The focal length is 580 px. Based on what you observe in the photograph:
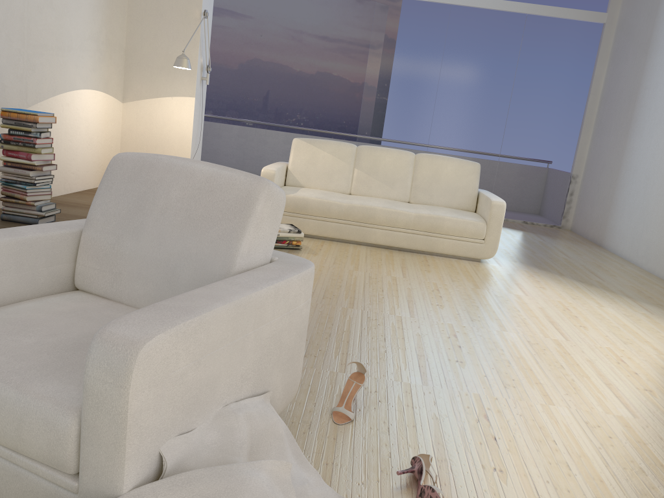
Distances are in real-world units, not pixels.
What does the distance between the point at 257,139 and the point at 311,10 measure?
17.6 feet

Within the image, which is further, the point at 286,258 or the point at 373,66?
the point at 373,66

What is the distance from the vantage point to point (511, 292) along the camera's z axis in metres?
4.22

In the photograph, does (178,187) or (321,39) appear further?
(321,39)

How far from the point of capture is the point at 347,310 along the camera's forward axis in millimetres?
3304

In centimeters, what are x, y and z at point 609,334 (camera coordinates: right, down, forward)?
(169, 52, 351)

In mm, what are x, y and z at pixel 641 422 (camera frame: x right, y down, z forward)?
(1283, 718, 2382)

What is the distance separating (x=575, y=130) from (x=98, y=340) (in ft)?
25.7

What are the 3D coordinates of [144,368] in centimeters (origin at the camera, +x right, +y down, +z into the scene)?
(-38, 24, 116)

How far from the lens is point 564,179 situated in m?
7.95

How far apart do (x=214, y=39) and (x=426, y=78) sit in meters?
5.93

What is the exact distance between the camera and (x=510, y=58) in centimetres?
768

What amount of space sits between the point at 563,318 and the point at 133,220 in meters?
2.91

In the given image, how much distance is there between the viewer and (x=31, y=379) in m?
1.32

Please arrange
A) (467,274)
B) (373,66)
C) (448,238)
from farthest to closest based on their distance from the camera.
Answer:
(373,66)
(448,238)
(467,274)

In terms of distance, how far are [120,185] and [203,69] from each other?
409 centimetres

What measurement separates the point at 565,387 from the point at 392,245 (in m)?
2.61

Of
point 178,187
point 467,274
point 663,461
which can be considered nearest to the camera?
point 178,187

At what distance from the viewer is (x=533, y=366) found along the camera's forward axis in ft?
9.31

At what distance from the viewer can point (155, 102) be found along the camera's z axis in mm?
5566

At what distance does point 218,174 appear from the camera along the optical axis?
179 centimetres

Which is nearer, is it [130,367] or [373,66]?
[130,367]

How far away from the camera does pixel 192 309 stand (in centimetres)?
133
